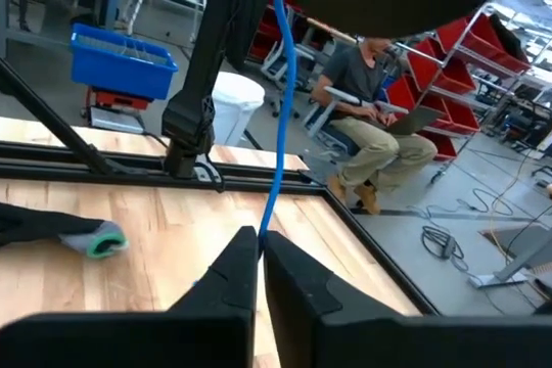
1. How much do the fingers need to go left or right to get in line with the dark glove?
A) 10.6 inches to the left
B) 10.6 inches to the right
A
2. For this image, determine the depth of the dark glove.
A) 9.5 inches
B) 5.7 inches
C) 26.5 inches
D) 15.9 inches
D
